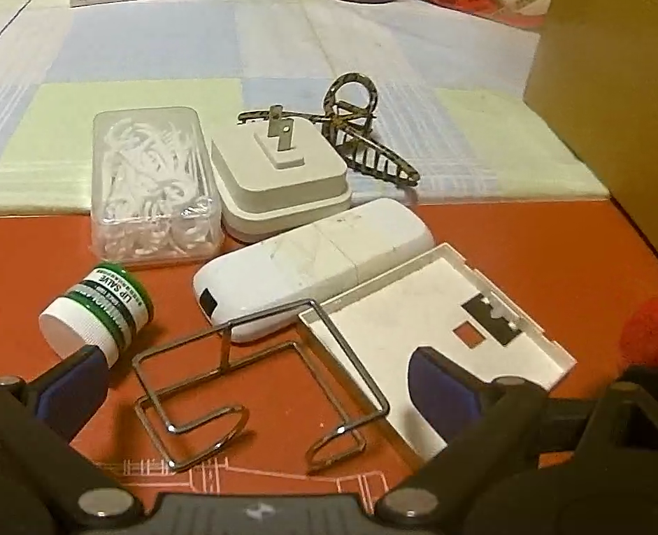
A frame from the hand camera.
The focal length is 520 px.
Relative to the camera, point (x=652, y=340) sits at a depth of 14.1 cm.
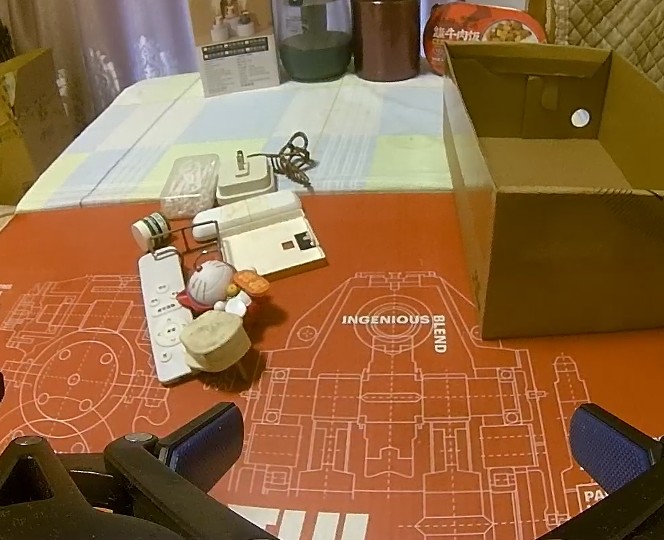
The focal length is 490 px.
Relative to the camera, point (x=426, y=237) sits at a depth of 45.9 cm.
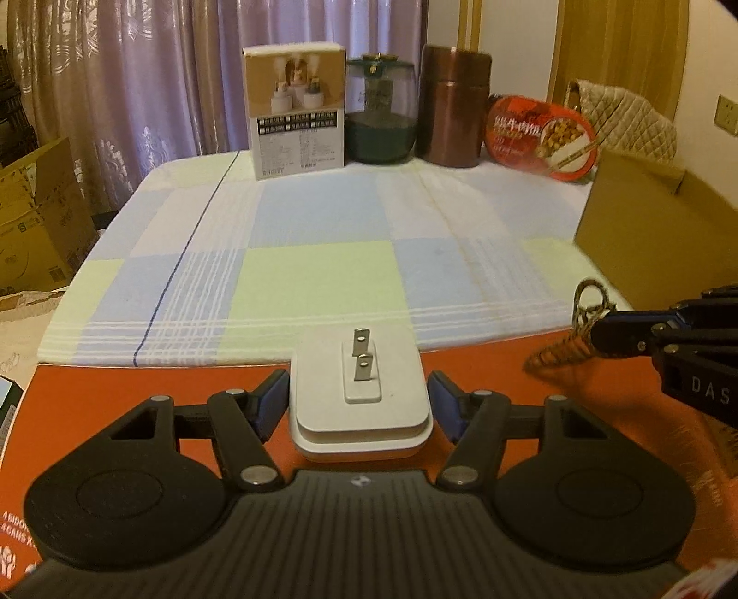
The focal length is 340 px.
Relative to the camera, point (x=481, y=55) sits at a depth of 39.2 cm.
